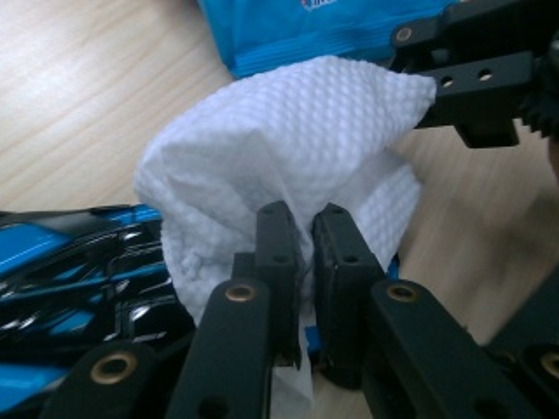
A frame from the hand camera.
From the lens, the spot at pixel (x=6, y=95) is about 18 centimeters away.
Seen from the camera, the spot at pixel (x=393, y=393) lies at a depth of 6 centimeters.
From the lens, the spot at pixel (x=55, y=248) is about 11 centimeters away.
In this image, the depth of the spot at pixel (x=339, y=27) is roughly 18 centimeters.
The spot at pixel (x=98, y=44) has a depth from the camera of 20 centimeters.
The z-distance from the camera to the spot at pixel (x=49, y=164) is 16 centimeters.
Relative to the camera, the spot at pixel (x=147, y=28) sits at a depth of 21 centimeters.
